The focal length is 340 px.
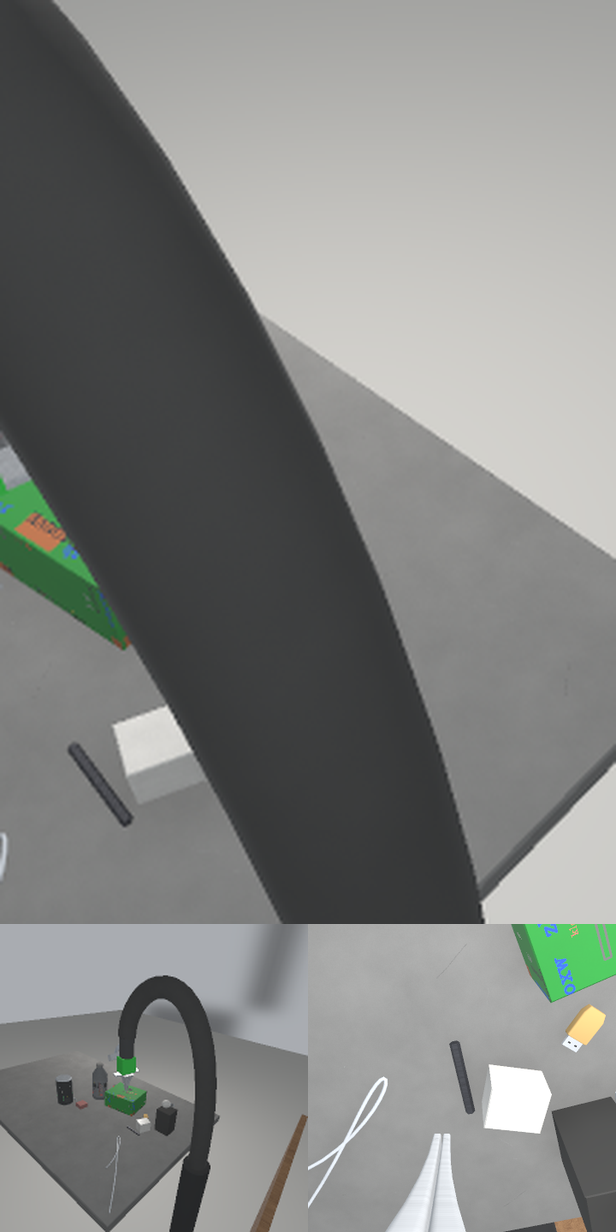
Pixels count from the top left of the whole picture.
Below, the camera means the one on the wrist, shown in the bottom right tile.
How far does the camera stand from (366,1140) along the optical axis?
31.7 centimetres

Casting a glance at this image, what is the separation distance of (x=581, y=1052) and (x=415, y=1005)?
13.7 centimetres

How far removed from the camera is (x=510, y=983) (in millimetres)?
246

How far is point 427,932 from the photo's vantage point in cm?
23.0

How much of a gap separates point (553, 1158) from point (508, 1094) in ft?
0.385

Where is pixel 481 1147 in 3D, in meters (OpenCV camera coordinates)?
(0.018, 0.066, 0.320)

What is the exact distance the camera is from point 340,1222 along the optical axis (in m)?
0.370

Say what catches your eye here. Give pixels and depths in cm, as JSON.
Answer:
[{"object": "box", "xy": [606, 1163], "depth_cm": 23.0}, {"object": "plug", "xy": [583, 1027], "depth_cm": 25.1}, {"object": "block", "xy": [515, 1099], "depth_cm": 24.7}]

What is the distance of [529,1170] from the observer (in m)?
0.334

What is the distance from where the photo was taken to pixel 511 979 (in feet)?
0.802

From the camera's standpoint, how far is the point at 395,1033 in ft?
0.873

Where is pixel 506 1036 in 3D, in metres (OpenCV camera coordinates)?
(0.035, -0.033, 0.266)

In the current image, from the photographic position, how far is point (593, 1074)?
28.1cm
